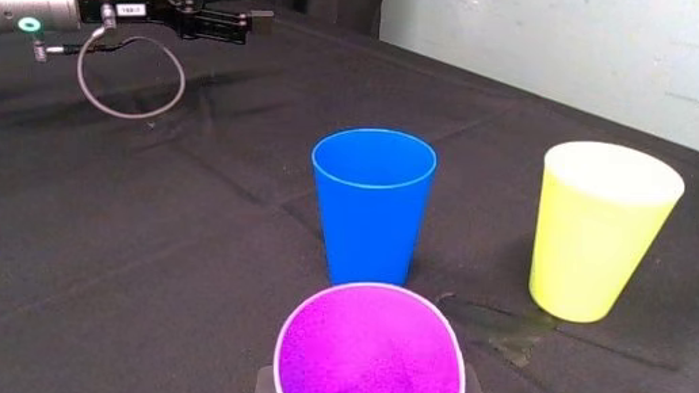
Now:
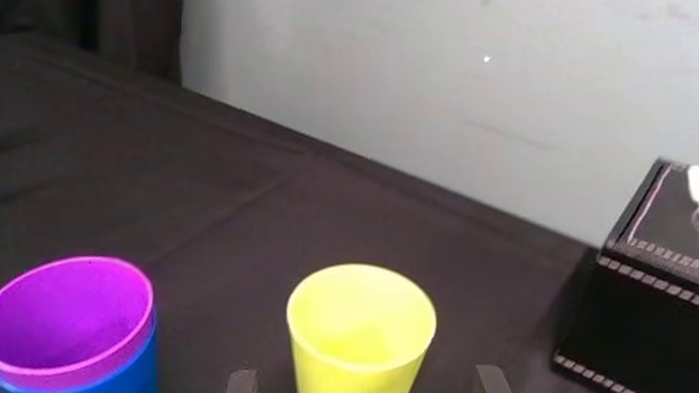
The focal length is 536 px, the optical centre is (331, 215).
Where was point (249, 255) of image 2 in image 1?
[467, 167]
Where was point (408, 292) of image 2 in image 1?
[653, 165]
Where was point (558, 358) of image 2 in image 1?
out of view
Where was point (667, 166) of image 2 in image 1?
out of view
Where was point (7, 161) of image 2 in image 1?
[254, 86]
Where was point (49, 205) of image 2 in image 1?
[292, 117]
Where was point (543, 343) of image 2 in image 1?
out of view
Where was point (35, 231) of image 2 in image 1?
[284, 133]
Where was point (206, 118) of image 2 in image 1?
[414, 67]
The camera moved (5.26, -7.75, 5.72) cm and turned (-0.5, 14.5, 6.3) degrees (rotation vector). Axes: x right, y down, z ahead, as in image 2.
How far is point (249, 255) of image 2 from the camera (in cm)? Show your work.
Match in image 1: (467, 167)
Lens distortion: small
Without the rotation = (467, 167) rotated by (0.5, -14.5, -6.3) degrees = (323, 157)
Parallax in y = 157 - 255 = -98 px
Pixels from centre = 157 - 215 = -58 px
Depth = (focal length * move down - pixels from centre * move ahead) / parallax = (536 * (-7.75) - (-58) * 5.72) / (-98) = (-4154 - (-331.76)) / (-98) = -3822.24 / (-98) = 39.0 cm
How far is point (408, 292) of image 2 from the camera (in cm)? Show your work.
Match in image 1: (653, 165)
Lens distortion: small
Without the rotation = (653, 165) rotated by (0.5, -14.5, -6.3) degrees = (484, 141)
Parallax in y = 141 - 292 = -151 px
Pixels from centre = 141 - 215 = -74 px
Depth = (focal length * move down - pixels from centre * move ahead) / parallax = (536 * (-7.75) - (-74) * 5.72) / (-151) = (-4154 - (-423.28)) / (-151) = -3730.72 / (-151) = 24.7 cm
